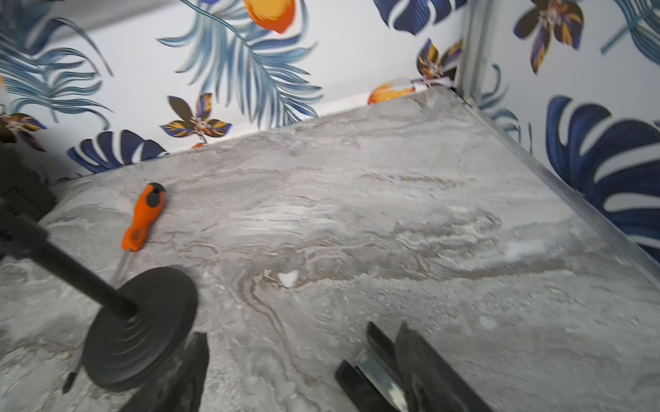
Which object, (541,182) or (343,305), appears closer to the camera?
(343,305)

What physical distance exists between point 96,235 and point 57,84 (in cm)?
27.9

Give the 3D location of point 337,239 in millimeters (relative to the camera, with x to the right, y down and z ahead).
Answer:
(6, 35, 309)

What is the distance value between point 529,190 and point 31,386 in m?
0.554

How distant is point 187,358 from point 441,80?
1.887 feet

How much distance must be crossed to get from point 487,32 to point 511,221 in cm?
31.6

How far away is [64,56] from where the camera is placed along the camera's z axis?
0.394 metres

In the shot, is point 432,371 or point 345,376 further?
point 345,376

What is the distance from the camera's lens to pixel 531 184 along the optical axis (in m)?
0.318

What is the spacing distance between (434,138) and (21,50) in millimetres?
677

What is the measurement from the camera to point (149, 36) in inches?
15.60

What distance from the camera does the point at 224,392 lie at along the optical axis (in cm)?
22.1

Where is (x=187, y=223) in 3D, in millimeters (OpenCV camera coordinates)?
(-207, 23, 367)

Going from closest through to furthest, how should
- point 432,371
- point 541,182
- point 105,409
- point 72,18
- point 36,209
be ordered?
point 432,371, point 105,409, point 541,182, point 72,18, point 36,209

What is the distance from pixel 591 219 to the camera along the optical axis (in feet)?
0.931

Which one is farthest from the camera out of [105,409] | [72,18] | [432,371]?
[72,18]

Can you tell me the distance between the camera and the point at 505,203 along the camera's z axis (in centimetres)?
31.0

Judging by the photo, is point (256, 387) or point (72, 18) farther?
point (72, 18)

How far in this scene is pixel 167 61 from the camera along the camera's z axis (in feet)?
1.396

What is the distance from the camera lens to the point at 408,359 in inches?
3.59

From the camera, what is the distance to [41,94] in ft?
1.402

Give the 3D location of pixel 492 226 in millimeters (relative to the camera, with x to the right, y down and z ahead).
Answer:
(167, 20, 293)

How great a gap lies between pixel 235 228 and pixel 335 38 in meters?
0.343
